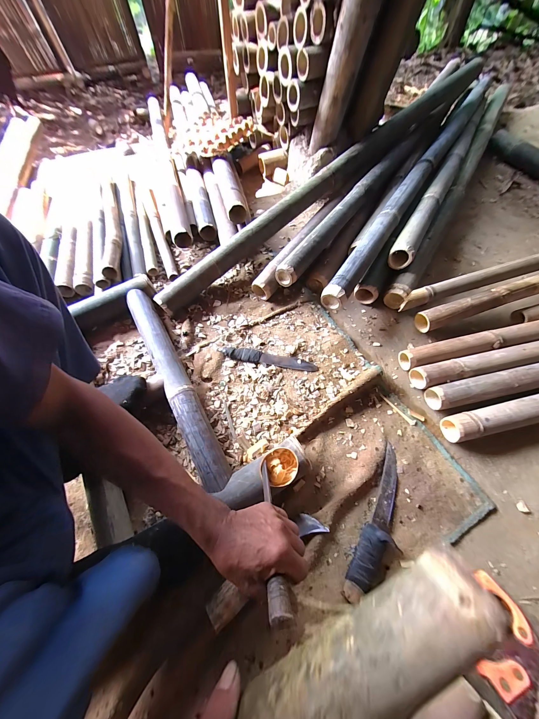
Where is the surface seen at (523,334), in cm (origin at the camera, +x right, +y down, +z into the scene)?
(65.5, -6.3, 62.7)

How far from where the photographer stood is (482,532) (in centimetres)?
47.8

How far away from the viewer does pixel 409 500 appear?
50.3 cm

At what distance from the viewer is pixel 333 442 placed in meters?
0.563

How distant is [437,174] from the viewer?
0.854 m

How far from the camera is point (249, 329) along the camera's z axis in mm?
711

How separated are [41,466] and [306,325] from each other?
2.049ft

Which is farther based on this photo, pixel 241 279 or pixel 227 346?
pixel 241 279

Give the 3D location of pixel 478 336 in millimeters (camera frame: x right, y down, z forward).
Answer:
(539, -59, 628)

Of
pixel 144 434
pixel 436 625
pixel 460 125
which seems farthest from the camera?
pixel 460 125

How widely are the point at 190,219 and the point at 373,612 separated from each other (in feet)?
3.443

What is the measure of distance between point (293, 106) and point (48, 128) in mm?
1992

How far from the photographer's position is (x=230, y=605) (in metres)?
0.402

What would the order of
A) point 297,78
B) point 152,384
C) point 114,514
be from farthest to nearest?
point 297,78, point 152,384, point 114,514

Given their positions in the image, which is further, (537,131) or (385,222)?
(537,131)

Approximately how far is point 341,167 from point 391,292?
487 mm

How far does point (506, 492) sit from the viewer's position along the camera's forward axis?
50.5 cm

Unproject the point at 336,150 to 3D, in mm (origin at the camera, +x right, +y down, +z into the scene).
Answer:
(248, -771, 897)

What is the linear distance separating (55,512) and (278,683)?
32.9cm

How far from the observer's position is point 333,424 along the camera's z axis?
23.00 inches

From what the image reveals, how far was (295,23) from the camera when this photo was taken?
0.706m

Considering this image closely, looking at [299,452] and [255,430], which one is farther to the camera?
[255,430]

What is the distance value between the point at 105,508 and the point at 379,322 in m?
0.788
